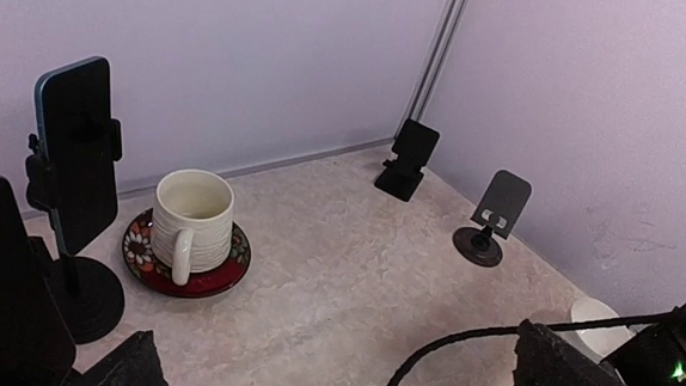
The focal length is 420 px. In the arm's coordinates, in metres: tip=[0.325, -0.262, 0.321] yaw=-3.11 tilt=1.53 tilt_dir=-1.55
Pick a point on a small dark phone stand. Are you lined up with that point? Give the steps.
Small dark phone stand: pixel (86, 289)
Going straight down, the gripper lands: below the picture
Offset right in the picture ≈ -0.194 m
Offset up in the picture ≈ 0.207 m
Picture right, in the arm's axes = (cos(yaw), sin(yaw)) = (cos(-3.11), sin(-3.11)) = (-1.000, -0.032)
Picture up, in the arm's axes = (-sin(yaw), cos(yaw)) = (0.032, -1.000)
Move = offset right × picture right + offset up × picture up = -0.194 × (-1.000, -0.032) + 0.207 × (0.032, -1.000) = (0.201, -0.201) m
Goal = tip + move = (0.325, -0.262) + (0.201, -0.201) = (0.526, -0.463) m
Length of the move = √(0.201² + (-0.201)²) = 0.284 m
Lined up (within 0.02 m)? 0.284 ≥ 0.02, so no
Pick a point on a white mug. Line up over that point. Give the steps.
White mug: pixel (208, 221)
Going straight down, the gripper lands: below the picture
Offset right in the picture ≈ -0.077 m
Offset up in the picture ≈ 0.285 m
Picture right, in the arm's axes = (cos(yaw), sin(yaw)) = (cos(-3.11), sin(-3.11)) = (-1.000, -0.032)
Picture up, in the arm's axes = (-sin(yaw), cos(yaw)) = (0.032, -1.000)
Move = offset right × picture right + offset up × picture up = -0.077 × (-1.000, -0.032) + 0.285 × (0.032, -1.000) = (0.086, -0.283) m
Goal = tip + move = (0.325, -0.262) + (0.086, -0.283) = (0.411, -0.545) m
Length of the move = √(0.086² + (-0.283)²) = 0.296 m
Lined up to begin with (within 0.02 m)? 0.296 ≥ 0.02, so no
